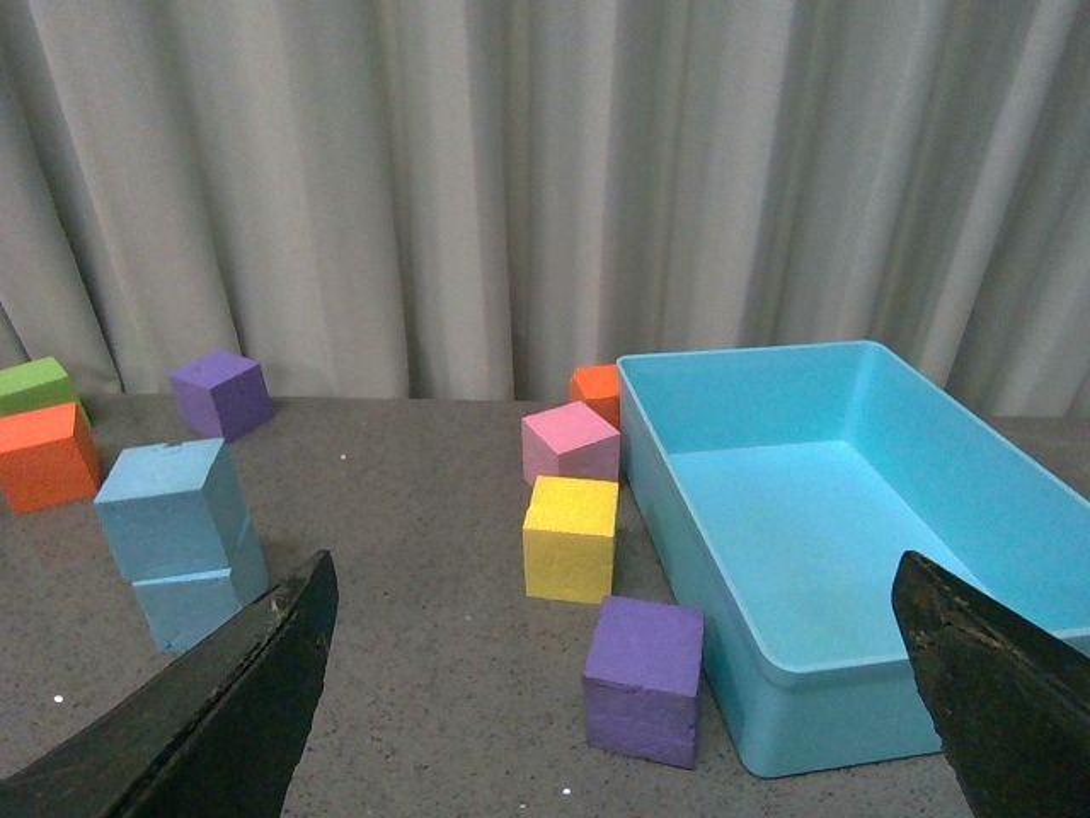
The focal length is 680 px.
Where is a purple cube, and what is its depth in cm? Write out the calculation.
Pixel: (641, 673)
Opposite edges: (636, 757), (646, 603)
Size in the image = √((646 - 636)² + (757 - 603)²) = 154 px
True size ≈ 8.0 cm
Depth = focal length · true size / size in the image = 680 · 8.0 / 154 = 35.3 cm
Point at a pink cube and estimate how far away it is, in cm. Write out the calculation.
Pixel: (569, 442)
Opposite edges: (523, 445), (618, 439)
Size in the image = √((618 - 523)² + (445 - 439)²) = 95 px
True size ≈ 7.7 cm
Depth = focal length · true size / size in the image = 680 · 7.7 / 95 = 55.1 cm
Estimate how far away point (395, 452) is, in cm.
62.9
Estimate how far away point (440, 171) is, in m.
0.605
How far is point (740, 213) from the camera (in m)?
0.621
